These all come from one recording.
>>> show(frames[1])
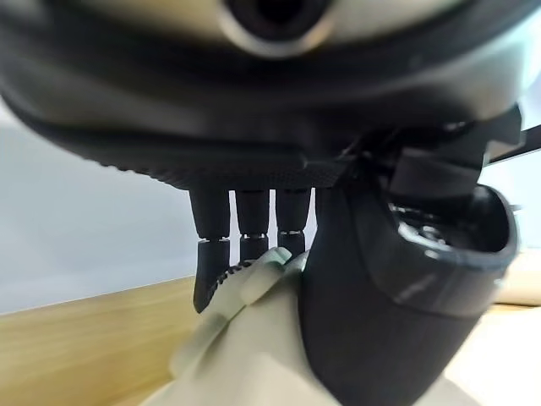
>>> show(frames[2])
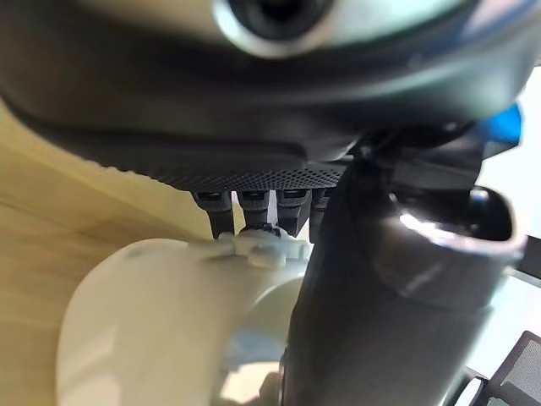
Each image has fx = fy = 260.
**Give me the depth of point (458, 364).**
6.2cm

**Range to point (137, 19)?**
4.0cm

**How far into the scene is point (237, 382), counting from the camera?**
10.7cm

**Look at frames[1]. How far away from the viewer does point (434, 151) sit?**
5.5cm

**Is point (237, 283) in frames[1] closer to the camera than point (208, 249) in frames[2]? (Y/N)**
Y

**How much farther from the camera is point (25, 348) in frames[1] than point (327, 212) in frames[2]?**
8.8cm

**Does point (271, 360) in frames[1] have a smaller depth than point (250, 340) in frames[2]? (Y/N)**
Y

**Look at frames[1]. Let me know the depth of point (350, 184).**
6.3cm

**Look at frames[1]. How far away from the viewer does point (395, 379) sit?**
6.6cm

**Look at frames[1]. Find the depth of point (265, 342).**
7.7cm

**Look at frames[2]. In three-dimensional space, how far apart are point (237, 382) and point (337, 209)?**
9.0cm

